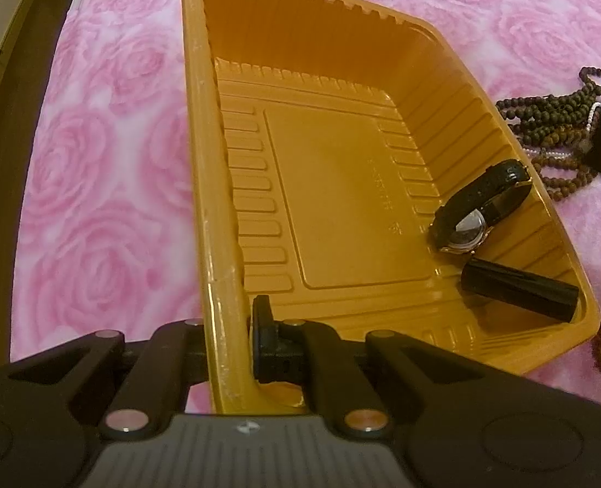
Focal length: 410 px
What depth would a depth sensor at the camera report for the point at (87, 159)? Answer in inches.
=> The camera depth at the point at (87, 159) is 12.1 inches.
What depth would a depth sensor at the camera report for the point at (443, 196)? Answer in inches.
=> The camera depth at the point at (443, 196) is 10.7 inches.
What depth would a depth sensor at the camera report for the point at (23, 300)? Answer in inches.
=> The camera depth at the point at (23, 300) is 10.2 inches.
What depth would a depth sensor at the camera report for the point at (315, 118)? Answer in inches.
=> The camera depth at the point at (315, 118) is 10.4 inches.
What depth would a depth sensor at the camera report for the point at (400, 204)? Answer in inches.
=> The camera depth at the point at (400, 204) is 10.0 inches.
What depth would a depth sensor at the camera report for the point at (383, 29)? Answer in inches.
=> The camera depth at the point at (383, 29) is 11.0 inches.
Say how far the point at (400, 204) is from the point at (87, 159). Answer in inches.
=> The distance from the point at (400, 204) to the point at (87, 159) is 10.0 inches.
